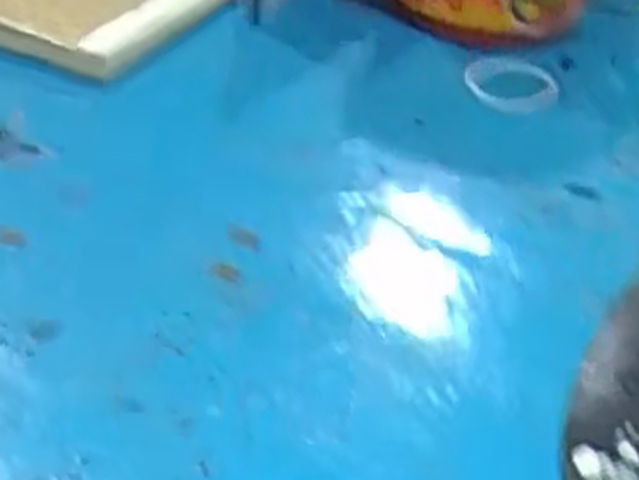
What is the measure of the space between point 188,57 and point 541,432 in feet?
0.891

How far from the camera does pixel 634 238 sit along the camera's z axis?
468 mm

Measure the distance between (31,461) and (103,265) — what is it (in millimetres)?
97

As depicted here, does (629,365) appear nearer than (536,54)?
Yes

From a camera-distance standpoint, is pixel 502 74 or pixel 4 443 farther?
pixel 502 74

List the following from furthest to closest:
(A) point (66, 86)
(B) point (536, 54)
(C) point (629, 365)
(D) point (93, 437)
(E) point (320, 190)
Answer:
(B) point (536, 54)
(A) point (66, 86)
(E) point (320, 190)
(C) point (629, 365)
(D) point (93, 437)

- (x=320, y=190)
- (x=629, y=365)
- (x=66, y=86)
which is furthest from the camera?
(x=66, y=86)

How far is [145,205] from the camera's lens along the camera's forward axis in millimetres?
470

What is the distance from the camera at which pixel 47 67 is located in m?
0.546

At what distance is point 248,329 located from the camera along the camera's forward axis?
16.54 inches

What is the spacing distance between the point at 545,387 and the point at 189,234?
0.148 meters

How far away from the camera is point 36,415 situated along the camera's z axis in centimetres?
37.6

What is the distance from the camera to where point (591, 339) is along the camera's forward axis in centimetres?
41.7

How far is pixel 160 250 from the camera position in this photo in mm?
448

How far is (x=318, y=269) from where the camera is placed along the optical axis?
1.482 feet

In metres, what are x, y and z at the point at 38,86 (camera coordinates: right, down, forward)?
(-0.122, -0.067, 0.538)

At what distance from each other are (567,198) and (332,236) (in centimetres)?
10.4

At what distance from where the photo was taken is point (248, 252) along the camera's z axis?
17.93 inches

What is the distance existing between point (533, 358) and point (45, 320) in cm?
16.7

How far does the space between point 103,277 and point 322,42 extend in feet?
0.706

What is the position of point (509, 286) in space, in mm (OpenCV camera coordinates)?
(72, 18, 450)

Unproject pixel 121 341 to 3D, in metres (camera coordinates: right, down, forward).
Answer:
(-0.066, 0.034, 0.407)

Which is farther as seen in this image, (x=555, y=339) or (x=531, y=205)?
(x=531, y=205)
